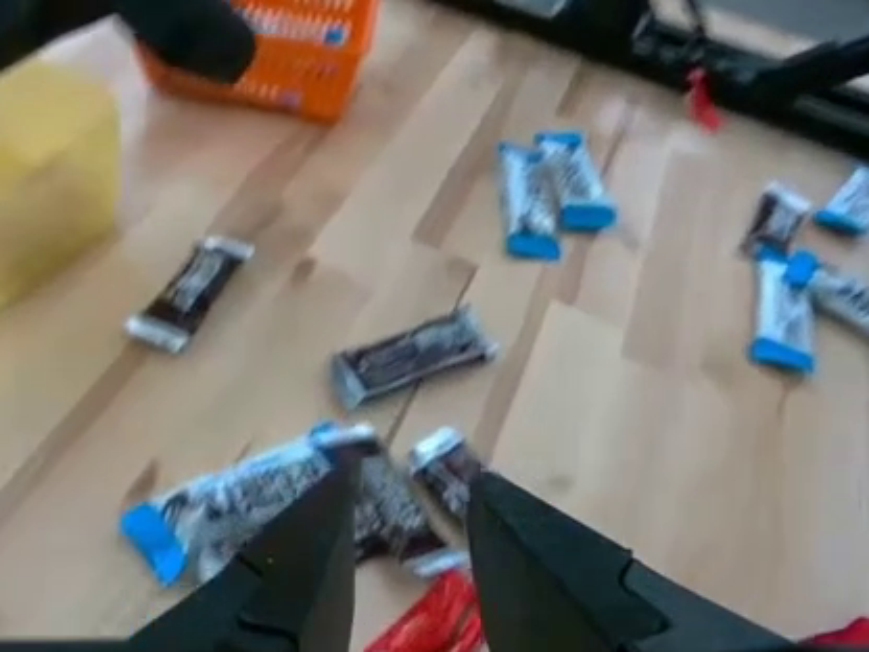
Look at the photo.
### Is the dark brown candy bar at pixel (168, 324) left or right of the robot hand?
left

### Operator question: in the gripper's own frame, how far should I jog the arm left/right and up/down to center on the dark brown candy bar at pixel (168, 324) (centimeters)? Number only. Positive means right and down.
[-9.7, 2.7]

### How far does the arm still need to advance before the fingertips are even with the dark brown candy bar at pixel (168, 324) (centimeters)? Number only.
21.1

